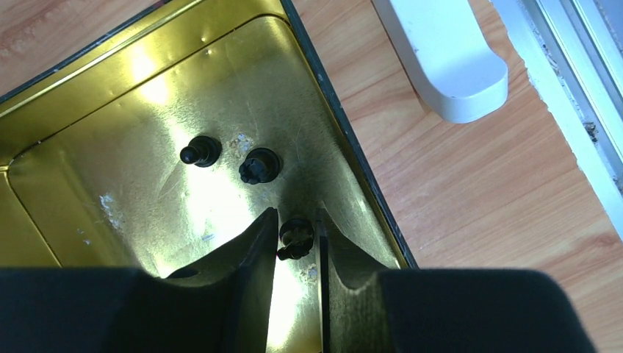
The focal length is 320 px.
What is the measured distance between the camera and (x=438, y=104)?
0.136 metres

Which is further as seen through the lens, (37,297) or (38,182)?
(38,182)

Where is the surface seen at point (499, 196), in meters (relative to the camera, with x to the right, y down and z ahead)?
(0.097, 0.011, 0.160)

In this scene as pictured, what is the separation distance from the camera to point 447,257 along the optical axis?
16.5 cm

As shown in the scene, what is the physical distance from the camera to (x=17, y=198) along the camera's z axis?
0.546 ft

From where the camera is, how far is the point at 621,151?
0.175 m

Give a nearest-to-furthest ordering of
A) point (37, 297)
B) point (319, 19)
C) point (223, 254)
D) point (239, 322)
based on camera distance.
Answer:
point (37, 297), point (239, 322), point (223, 254), point (319, 19)

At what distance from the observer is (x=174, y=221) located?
6.53 inches

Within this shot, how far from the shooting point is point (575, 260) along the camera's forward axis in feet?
0.533

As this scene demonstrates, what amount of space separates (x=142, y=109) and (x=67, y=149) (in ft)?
0.152

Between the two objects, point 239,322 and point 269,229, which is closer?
point 239,322

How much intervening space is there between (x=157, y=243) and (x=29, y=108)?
0.082 meters

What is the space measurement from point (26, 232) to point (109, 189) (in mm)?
49

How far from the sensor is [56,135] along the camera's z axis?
161 millimetres

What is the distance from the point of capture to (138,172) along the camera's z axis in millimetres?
163

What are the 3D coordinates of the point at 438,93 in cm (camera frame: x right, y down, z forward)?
(5.4, -3.4, 13.1)

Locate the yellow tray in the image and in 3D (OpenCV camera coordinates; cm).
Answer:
[147, 110], at (-8.1, -3.2, 15.7)

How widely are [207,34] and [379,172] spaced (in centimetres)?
10.4
